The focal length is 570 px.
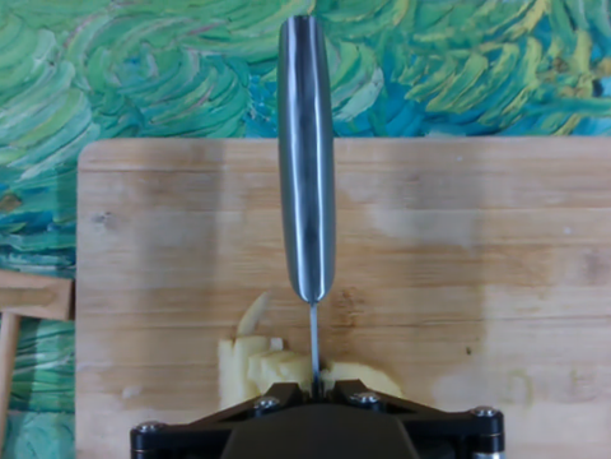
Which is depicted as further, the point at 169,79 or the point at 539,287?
the point at 169,79

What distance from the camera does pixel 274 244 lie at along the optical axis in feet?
0.998

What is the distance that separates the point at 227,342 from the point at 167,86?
4.71 inches

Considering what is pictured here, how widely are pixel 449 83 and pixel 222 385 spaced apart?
168 mm

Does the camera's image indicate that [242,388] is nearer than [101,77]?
Yes

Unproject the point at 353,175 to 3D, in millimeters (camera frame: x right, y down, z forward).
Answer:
(19, -25, 306)

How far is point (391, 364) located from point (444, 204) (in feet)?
0.235

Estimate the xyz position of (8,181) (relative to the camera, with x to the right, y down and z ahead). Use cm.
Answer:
(-13.5, -2.1, 32.6)

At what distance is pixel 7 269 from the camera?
1.061 feet

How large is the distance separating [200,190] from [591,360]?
0.181 metres

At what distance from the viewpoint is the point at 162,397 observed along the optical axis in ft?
0.985

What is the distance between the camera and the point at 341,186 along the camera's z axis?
0.306 meters

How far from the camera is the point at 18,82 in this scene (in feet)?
1.081

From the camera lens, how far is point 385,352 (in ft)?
0.977

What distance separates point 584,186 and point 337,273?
11.2 cm

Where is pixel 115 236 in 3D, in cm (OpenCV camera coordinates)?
(-8.3, 0.2, 30.7)

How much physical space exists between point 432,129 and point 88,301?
0.553ft

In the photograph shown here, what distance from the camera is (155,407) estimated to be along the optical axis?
30.0cm

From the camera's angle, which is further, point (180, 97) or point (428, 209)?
point (180, 97)

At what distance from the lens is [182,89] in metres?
0.325

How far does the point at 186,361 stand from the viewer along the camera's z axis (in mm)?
301
